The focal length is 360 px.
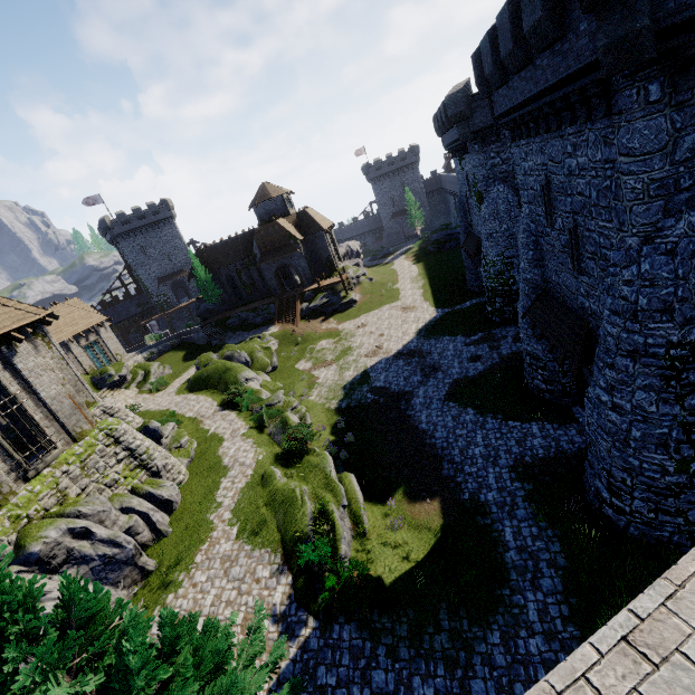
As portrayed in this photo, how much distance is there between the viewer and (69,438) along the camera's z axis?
1658 centimetres

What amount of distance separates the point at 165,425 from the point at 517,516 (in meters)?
20.7

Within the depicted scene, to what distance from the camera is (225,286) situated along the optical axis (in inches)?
2087

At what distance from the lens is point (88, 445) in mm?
16845

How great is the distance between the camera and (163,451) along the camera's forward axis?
1971cm

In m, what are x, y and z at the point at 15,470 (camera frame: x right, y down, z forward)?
(-13.28, 4.93, 14.31)

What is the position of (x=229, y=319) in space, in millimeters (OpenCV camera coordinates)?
(-16072, -3874, 48732)

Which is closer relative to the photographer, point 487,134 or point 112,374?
point 487,134

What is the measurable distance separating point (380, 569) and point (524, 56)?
59.1 ft

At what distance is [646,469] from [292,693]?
1162 centimetres

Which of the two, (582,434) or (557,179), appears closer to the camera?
(557,179)

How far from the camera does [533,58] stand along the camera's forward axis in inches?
439

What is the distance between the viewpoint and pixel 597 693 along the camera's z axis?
2.18 m

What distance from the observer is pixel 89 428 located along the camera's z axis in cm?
1736

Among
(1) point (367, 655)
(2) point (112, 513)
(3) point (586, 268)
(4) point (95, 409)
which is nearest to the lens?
(1) point (367, 655)

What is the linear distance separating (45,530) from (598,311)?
2147 centimetres

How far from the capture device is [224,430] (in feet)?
78.4

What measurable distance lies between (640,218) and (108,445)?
2249cm

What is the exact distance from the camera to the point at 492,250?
27.9 meters

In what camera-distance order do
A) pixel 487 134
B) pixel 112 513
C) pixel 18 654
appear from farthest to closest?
1. pixel 487 134
2. pixel 112 513
3. pixel 18 654

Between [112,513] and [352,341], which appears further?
[352,341]

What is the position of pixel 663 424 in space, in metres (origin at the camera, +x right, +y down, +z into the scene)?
(9.06, 2.20, 10.24)

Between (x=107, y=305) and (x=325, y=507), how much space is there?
6370 centimetres
